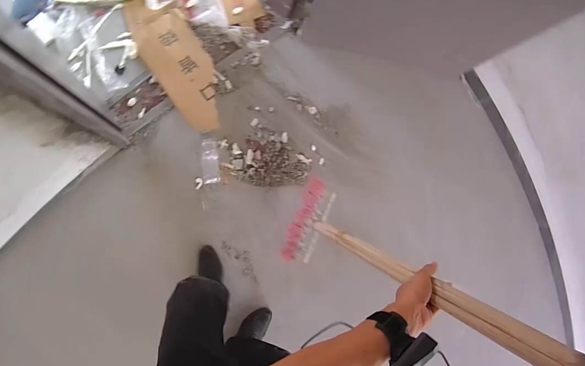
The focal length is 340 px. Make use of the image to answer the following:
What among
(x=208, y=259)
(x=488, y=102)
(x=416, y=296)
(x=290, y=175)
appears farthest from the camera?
(x=488, y=102)

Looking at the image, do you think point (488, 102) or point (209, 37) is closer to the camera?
point (209, 37)

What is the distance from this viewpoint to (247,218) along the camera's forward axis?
124.6cm

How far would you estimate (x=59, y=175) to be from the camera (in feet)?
3.021

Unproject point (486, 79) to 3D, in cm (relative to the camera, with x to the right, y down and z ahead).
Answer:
(93.7, -49.1, 138.1)

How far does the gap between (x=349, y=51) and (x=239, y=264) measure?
37.63 inches

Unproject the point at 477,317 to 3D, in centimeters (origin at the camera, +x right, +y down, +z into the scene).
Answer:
(25.0, 16.8, 37.6)

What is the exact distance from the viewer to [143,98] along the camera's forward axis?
1208 mm

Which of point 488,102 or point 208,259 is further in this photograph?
point 488,102

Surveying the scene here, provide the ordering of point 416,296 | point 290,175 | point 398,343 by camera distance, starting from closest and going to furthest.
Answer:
point 398,343 → point 416,296 → point 290,175

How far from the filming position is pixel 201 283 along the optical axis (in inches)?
28.09

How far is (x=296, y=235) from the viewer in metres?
1.151

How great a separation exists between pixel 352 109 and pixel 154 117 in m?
0.795

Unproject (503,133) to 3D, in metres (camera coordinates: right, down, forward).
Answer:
(1.108, -0.262, 1.510)

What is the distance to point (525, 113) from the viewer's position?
4.420ft

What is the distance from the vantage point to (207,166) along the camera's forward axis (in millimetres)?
1224

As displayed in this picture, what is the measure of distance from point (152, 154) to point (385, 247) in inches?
42.39

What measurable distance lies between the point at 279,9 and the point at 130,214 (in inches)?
40.09

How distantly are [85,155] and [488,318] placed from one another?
3.768 feet

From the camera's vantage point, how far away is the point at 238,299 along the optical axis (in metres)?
1.251

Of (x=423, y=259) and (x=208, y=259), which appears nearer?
(x=208, y=259)

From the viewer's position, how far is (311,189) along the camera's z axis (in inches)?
47.82

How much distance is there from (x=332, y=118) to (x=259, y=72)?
34.4cm
